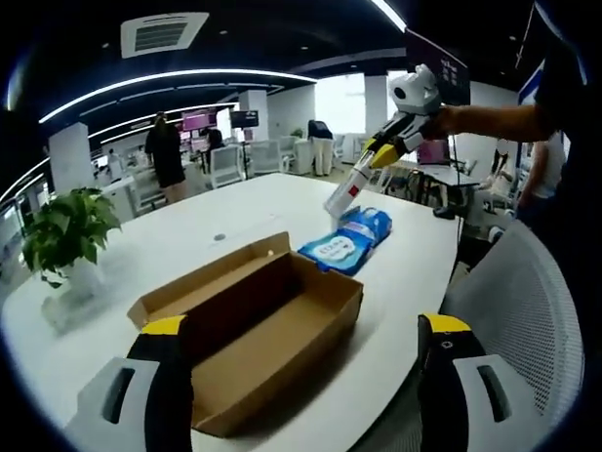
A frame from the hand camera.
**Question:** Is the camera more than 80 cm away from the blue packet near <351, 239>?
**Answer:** no

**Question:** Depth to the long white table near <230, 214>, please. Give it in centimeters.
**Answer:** about 77 cm

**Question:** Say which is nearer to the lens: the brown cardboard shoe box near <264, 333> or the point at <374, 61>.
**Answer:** the brown cardboard shoe box near <264, 333>

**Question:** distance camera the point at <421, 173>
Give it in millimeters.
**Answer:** about 890 mm

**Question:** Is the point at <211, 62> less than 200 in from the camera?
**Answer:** yes

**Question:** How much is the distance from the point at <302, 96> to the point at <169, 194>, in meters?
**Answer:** about 5.11 m

